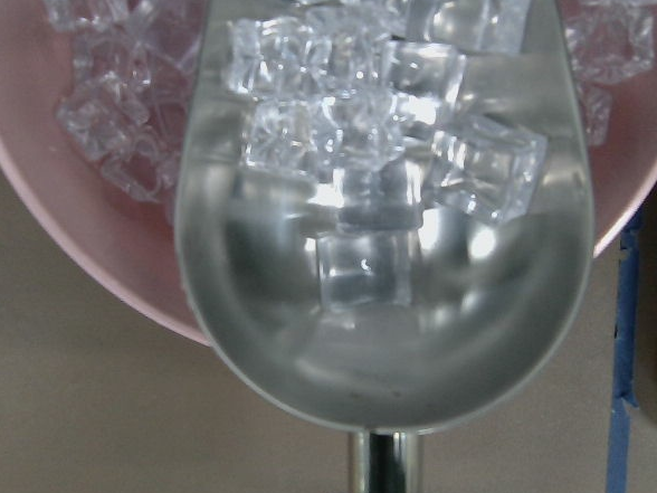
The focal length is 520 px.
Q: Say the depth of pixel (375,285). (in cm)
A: 13.5 centimeters, roughly.
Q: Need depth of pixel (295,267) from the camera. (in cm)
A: It's 13.6 centimeters away.
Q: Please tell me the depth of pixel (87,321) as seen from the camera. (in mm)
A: I'd estimate 232 millimeters.
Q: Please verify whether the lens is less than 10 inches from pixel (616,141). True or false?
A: True
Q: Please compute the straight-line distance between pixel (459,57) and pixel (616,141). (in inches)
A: Somewhere around 2.4 inches.
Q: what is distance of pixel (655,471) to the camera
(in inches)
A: Around 9.6 inches.
